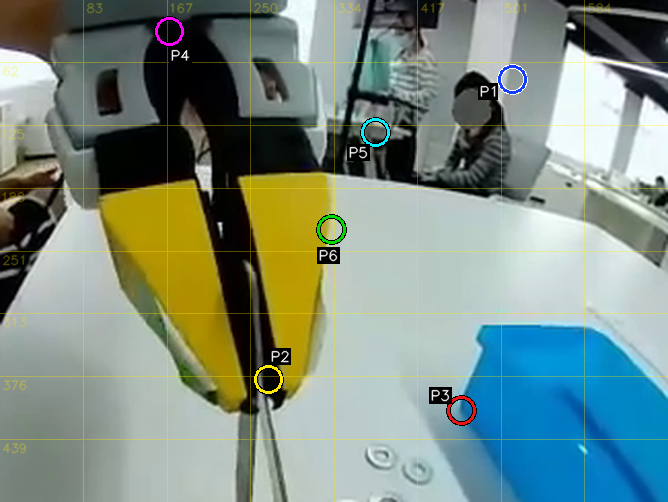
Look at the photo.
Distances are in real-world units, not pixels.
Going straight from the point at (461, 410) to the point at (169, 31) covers 23.7 cm.
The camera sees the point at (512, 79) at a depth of 380.5 cm.
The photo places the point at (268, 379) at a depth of 7.5 cm.
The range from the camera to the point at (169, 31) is 12.5 cm.
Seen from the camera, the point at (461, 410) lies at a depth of 23.6 cm.
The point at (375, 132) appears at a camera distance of 220.8 cm.
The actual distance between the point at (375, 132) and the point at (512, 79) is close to 249.5 cm.
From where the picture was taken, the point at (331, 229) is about 48.8 cm away.
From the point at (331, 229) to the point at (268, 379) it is 41.6 cm.
